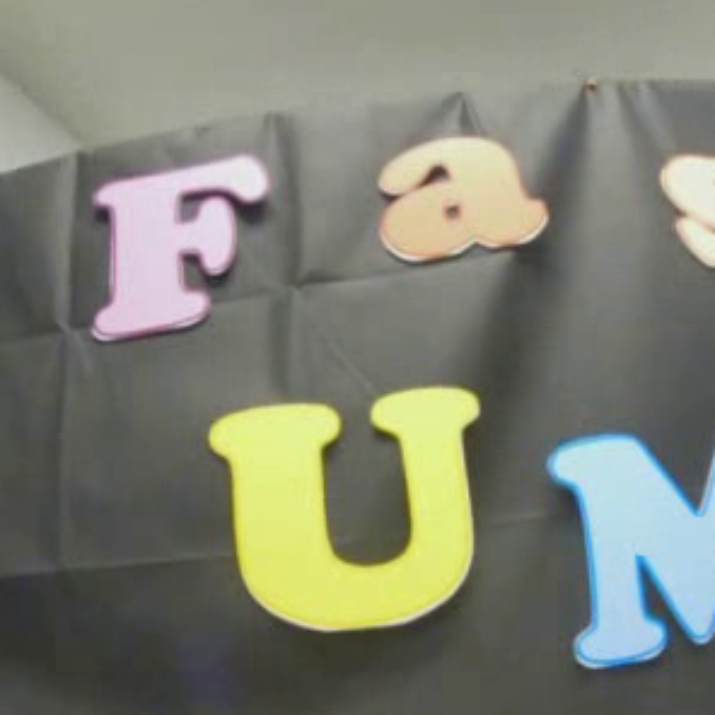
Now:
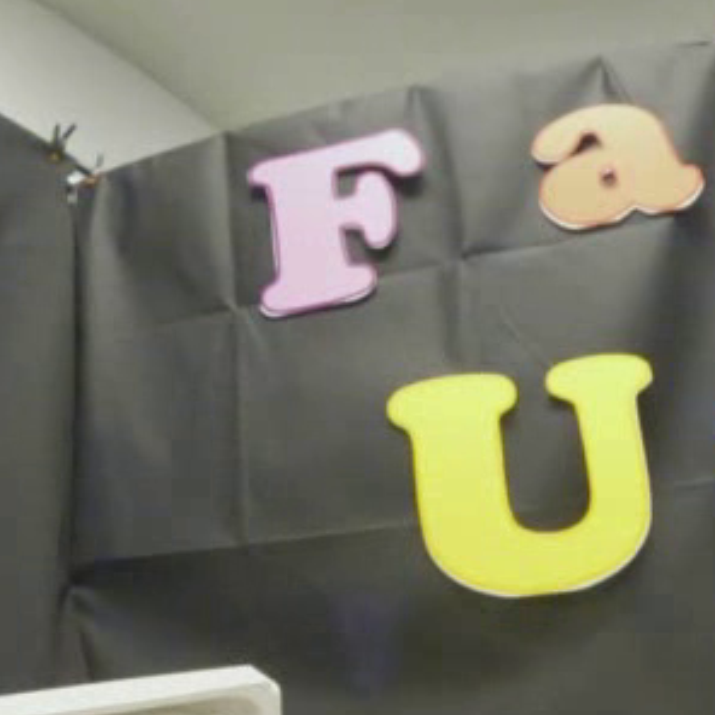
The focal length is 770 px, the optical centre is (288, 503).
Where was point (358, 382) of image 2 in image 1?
[184, 409]
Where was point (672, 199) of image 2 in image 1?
[515, 233]
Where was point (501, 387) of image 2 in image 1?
[325, 418]
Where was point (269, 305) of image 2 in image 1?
[101, 328]
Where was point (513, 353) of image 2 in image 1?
[340, 384]
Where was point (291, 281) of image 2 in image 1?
[124, 305]
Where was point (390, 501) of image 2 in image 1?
[208, 530]
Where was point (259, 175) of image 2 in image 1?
[105, 196]
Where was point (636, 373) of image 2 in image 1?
[464, 407]
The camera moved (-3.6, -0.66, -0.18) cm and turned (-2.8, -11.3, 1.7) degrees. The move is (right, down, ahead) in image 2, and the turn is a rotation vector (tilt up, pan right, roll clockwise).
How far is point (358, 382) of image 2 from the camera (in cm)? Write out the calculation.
In image 1: (184, 409)
Lens distortion: too large to triangulate
Depth ≈ 94.0 cm
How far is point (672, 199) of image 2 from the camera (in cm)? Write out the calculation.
In image 1: (515, 233)
Lens distortion: too large to triangulate
Depth ≈ 80.7 cm
